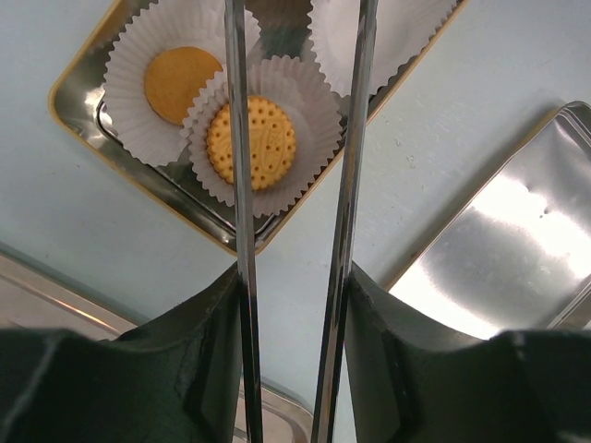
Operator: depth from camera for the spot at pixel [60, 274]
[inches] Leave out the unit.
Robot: 8.3
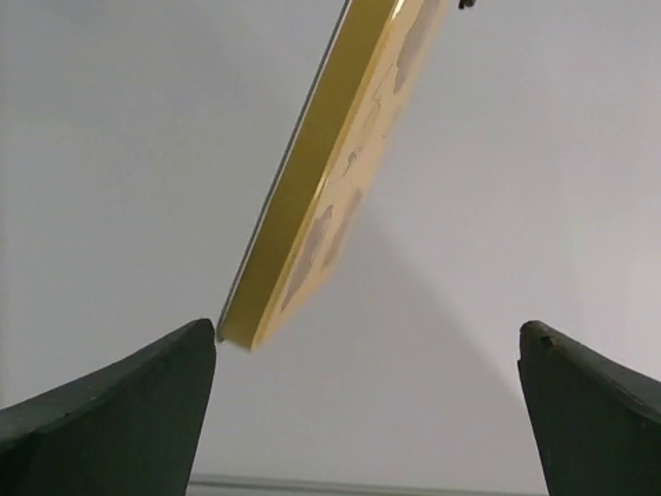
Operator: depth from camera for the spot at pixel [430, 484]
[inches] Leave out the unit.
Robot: 31.4
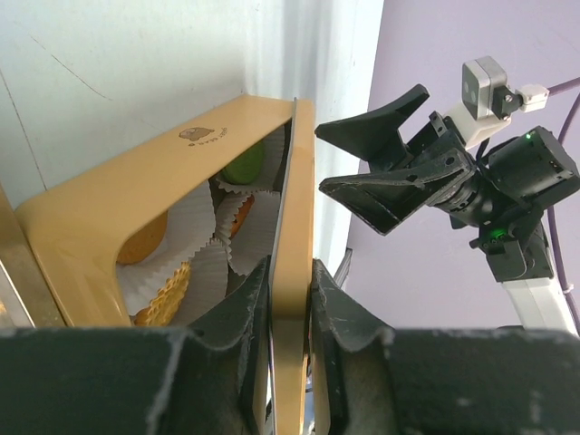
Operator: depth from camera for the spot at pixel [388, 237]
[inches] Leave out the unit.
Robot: 36.5
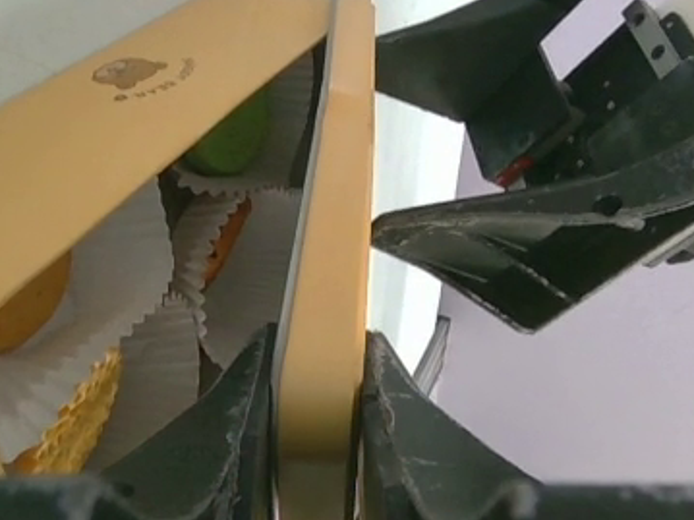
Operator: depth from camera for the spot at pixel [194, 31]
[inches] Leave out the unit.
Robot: 8.4
